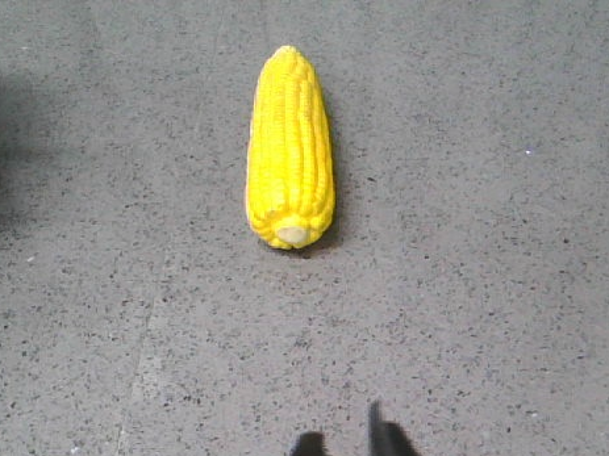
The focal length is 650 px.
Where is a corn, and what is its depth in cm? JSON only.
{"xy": [292, 146], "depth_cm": 37.7}
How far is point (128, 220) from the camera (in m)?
0.407
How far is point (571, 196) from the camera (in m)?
0.410
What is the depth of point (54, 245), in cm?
39.5
